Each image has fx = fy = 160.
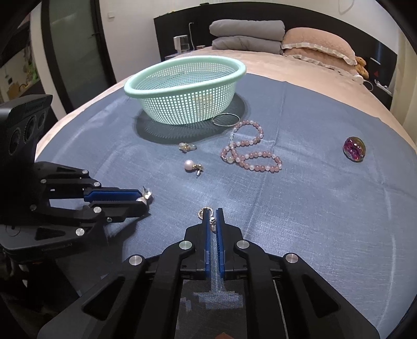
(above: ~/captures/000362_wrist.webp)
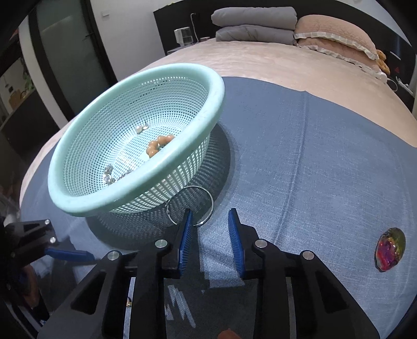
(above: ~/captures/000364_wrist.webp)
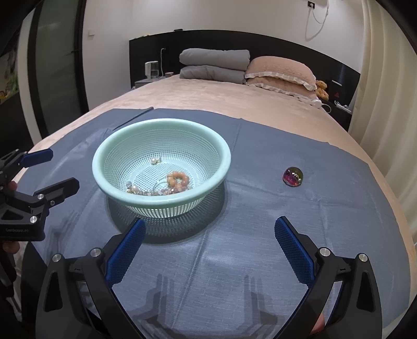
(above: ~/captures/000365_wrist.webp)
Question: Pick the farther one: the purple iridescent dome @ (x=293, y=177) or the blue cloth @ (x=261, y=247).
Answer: The purple iridescent dome.

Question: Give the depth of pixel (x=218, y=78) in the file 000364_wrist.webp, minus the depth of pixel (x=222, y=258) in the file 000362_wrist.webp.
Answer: 5.0 cm.

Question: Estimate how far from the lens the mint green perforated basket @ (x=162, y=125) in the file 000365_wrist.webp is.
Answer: Around 29.3 cm.

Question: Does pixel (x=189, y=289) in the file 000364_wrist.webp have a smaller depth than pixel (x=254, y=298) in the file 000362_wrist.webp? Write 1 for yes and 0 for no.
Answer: 0

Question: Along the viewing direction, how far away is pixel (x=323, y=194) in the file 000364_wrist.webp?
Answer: Around 12.5 cm.

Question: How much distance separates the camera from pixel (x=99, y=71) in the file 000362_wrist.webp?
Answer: Around 114.6 cm.

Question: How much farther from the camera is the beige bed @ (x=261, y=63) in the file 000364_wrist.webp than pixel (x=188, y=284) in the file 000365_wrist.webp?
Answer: 22.9 cm.

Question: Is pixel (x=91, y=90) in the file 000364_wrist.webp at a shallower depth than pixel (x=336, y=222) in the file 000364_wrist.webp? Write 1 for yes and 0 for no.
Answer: 0

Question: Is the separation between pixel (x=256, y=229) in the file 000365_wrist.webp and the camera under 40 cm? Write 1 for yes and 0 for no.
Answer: 1

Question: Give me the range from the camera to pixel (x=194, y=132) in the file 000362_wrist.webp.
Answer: Around 22.9 cm.

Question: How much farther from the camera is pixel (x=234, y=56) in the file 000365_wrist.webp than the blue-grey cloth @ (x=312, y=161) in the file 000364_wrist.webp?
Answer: 94.4 cm.

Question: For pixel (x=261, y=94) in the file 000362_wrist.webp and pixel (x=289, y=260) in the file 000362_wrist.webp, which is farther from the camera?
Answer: Pixel (x=261, y=94) in the file 000362_wrist.webp.

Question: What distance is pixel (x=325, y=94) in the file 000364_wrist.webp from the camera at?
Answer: Around 23.3 cm.

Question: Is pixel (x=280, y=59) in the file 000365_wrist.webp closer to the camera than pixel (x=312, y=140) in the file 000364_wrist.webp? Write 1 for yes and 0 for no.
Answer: 0

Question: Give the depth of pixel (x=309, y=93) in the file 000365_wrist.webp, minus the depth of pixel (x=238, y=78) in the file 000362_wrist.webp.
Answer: 85.5 cm.

